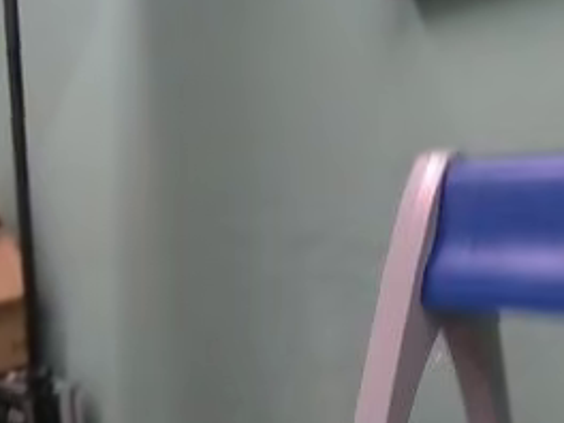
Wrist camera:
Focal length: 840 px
farther from lens, the surface at (421, 231) or the surface at (105, 225): surface at (105, 225)
direct distance the surface at (105, 225)–the surface at (451, 394) (feet): 3.1
the surface at (451, 394) distance from viewpoint (feet): 3.0
distance the surface at (90, 349) to the surface at (421, 231) (feet): 4.9
camera depth of the surface at (63, 142) (feet): 6.0
the surface at (90, 349) observed depth (feet): 5.9
